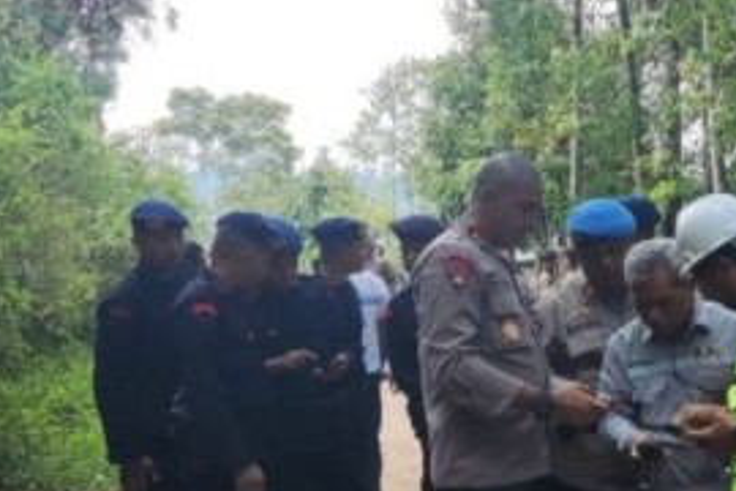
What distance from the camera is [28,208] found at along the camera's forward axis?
38.9ft

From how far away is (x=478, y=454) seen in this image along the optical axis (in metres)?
3.52

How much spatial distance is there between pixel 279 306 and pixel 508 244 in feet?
5.54

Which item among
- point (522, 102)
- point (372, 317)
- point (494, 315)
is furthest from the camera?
point (522, 102)

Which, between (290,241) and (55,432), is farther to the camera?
(55,432)

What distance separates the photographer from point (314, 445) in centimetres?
505

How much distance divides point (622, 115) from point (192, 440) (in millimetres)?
11839

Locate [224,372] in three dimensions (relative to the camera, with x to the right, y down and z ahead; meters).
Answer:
(-0.54, 0.49, 4.61)

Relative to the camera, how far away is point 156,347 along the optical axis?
5.19 metres

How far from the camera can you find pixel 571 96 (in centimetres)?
1607

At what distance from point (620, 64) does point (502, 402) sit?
12247 mm

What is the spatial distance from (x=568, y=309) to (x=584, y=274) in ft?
0.66

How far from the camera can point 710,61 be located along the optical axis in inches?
381

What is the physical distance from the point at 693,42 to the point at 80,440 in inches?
274

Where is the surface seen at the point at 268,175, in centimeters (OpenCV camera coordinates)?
(-434, -309, 5350)

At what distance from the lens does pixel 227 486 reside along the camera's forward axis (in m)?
4.55

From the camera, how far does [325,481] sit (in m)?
5.25

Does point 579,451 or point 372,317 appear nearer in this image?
point 579,451

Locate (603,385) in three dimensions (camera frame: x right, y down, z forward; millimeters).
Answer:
(789, 471, 3830)

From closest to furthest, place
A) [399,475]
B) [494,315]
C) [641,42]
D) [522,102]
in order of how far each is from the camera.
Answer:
[494,315], [399,475], [641,42], [522,102]

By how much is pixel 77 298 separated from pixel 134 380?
10466 millimetres

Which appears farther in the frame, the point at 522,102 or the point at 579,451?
the point at 522,102

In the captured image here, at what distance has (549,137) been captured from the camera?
729 inches
